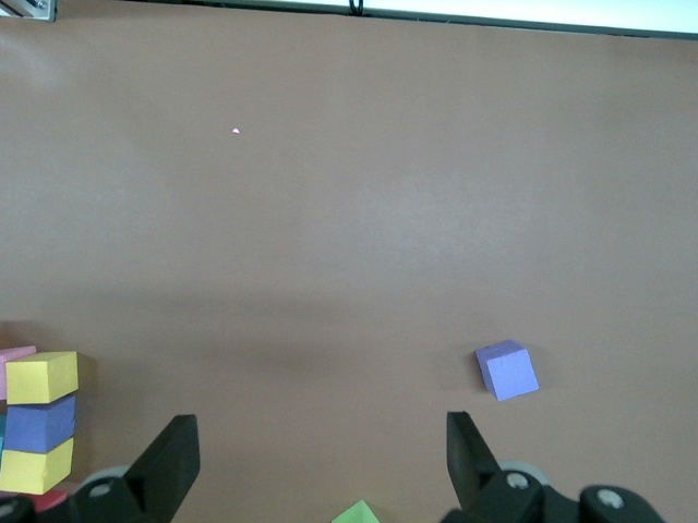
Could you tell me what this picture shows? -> It shows a plain brownish surface with colourful blocks clustered at the lower left, a lone bluish-purple block on the right, a bit of green at the bottom and two black gripper fingers.
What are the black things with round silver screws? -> Gripper fingers
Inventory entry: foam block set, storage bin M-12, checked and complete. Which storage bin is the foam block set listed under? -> The foam block set is listed under bin M-12.
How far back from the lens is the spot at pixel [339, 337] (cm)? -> 63.7 centimeters
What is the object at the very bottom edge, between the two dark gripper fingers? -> It is a green block, only partly in view.
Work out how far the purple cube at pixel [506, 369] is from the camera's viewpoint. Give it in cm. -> 57.5 centimeters
